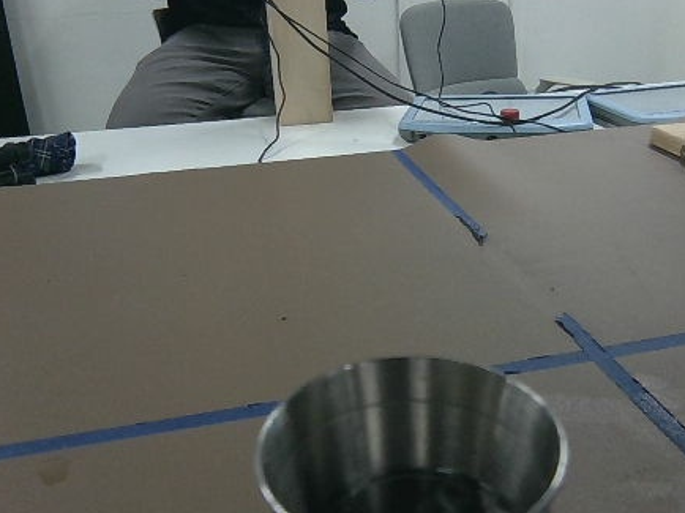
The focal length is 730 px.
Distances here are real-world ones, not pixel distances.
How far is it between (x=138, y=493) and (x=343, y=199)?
13.25 inches

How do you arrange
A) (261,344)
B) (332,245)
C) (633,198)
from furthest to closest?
1. (633,198)
2. (332,245)
3. (261,344)

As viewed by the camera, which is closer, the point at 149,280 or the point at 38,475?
the point at 38,475

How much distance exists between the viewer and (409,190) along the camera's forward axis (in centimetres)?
59.9

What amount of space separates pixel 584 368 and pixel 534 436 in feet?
0.689

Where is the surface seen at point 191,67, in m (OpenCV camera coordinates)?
(-0.301, -0.380, 1.483)

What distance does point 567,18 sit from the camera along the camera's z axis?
2.655m

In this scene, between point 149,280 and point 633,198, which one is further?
point 633,198

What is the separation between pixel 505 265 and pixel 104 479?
0.862 feet

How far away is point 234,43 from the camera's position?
1.555 m

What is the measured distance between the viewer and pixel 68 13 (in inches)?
90.21

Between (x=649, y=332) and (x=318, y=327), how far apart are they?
172mm

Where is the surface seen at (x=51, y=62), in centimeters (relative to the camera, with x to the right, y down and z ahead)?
(-90.6, -60.6, 233.6)

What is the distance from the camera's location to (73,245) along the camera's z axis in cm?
52.6

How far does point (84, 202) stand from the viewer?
0.615 metres

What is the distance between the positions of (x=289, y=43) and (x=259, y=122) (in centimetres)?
16.0

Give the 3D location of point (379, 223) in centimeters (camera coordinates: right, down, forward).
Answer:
(2.7, -2.4, 53.0)

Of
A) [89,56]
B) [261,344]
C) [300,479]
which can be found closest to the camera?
[300,479]

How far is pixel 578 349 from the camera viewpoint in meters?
0.356

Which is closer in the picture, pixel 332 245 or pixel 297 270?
pixel 297 270

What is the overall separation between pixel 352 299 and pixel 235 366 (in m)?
0.087

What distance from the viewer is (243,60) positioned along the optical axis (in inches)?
60.60

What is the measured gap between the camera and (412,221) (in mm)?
530
